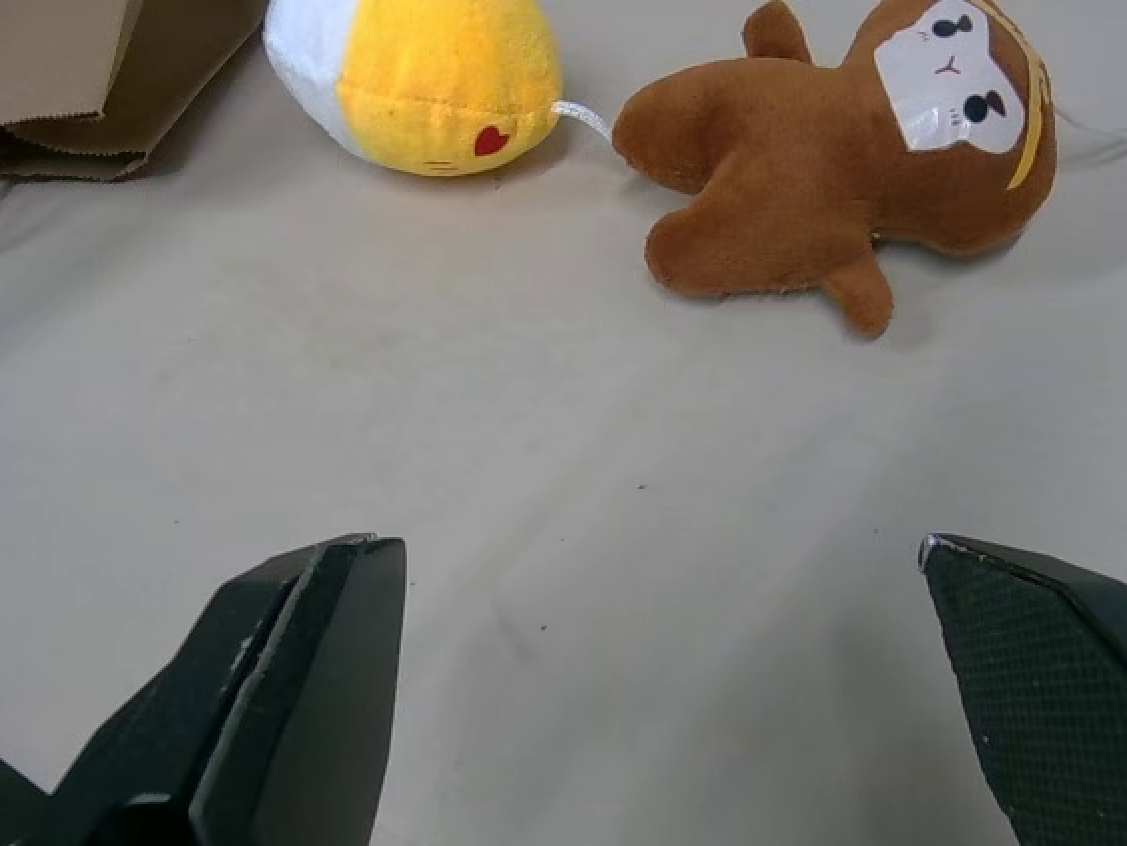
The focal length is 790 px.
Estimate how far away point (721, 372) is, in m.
0.188
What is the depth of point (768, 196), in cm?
19.2
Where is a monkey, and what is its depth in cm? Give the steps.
Position in the image: (848, 150)
Opposite edges: (635, 169), (1056, 169)
Size in pixels = 1056 - 635 = 421 px
Actual size ~ 10.6 cm
Depth = focal length * actual size / size in pixels = 790 * 10.6 / 421 = 19.9 cm
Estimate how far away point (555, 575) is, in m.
0.164
